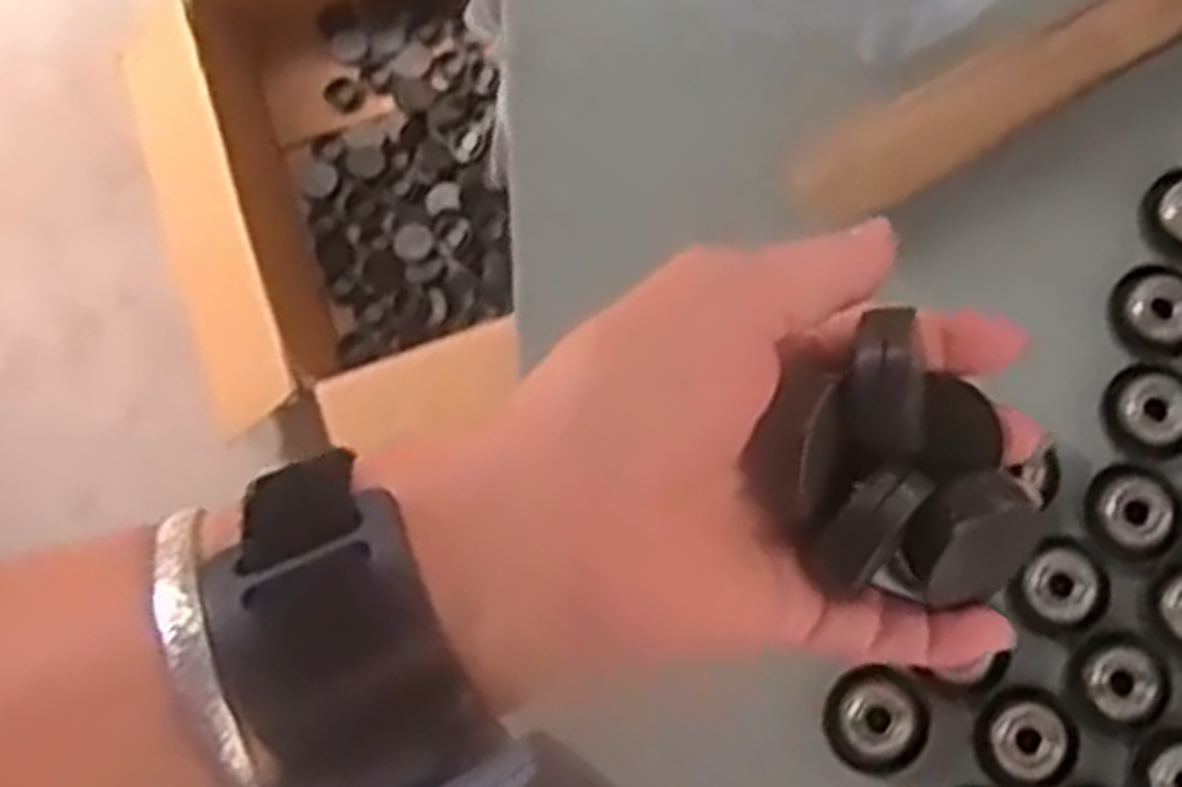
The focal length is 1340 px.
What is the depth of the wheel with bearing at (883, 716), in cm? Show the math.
Edges: (822, 722), (931, 722)
Actual span ≈ 3.4 cm
Apparent span = 931 - 822 = 109 px
Depth = focal length * actual span / apparent span = 1340 * 3.4 / 109 = 41.8 cm
